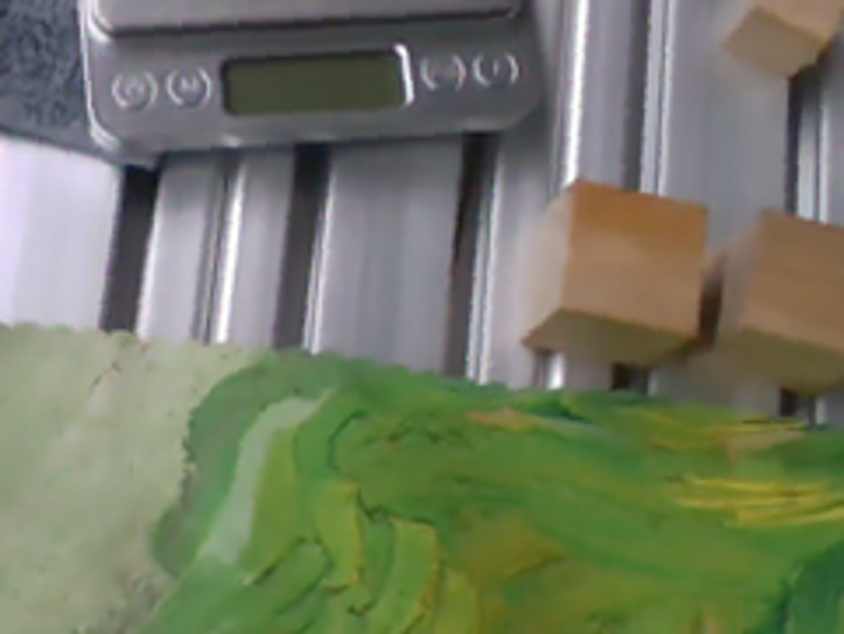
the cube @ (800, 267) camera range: 35.3 centimeters.
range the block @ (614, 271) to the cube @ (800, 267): 4.3 centimeters.
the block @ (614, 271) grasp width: 3.8 centimeters.
